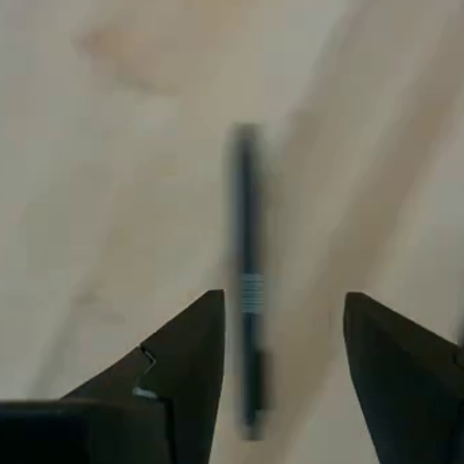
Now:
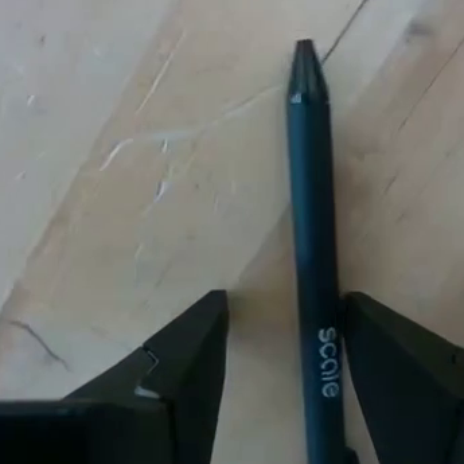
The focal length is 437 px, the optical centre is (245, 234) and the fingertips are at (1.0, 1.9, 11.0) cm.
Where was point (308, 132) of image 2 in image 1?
[244, 175]
